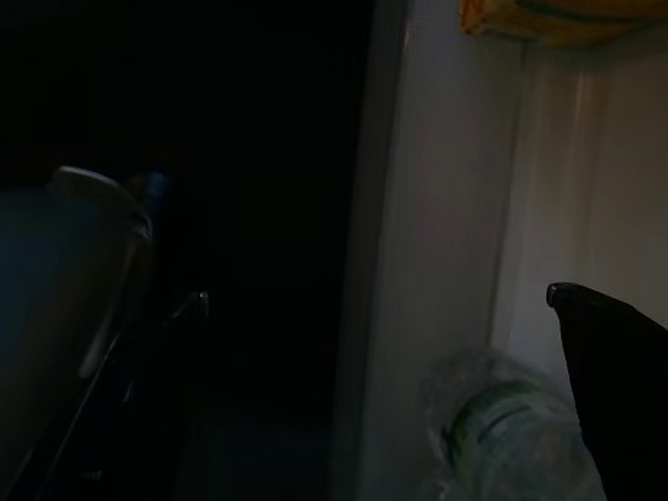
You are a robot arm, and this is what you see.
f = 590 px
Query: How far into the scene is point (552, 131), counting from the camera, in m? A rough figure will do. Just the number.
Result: 0.24
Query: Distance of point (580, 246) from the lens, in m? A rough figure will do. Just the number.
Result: 0.24
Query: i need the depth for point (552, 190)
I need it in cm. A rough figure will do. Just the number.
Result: 24
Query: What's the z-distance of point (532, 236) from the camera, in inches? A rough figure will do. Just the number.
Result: 10
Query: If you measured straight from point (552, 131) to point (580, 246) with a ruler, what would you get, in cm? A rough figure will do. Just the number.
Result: 5
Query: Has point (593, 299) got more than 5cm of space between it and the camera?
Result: yes
